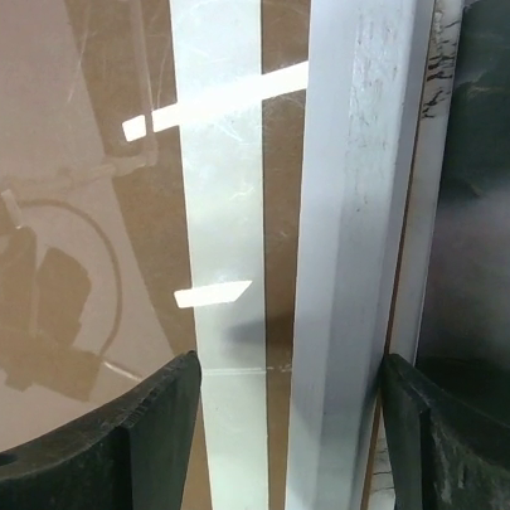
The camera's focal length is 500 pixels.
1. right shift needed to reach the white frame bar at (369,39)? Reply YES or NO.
YES
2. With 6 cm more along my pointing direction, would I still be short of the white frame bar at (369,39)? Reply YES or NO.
NO
